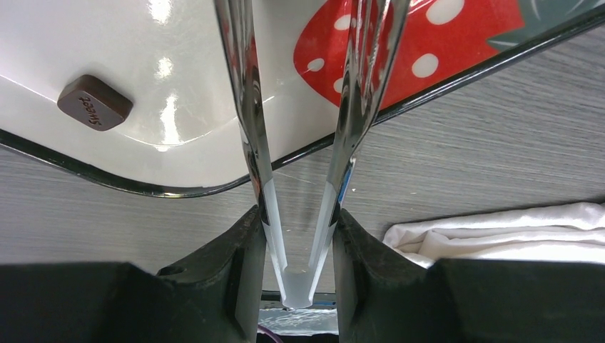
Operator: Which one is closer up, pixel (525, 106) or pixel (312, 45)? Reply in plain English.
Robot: The closer one is pixel (312, 45).
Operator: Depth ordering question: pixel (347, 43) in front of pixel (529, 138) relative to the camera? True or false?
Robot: true
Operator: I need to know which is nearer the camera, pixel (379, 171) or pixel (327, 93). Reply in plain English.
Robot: Pixel (327, 93).
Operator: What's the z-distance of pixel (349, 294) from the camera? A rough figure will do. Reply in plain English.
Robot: Roughly 3 in from the viewpoint.
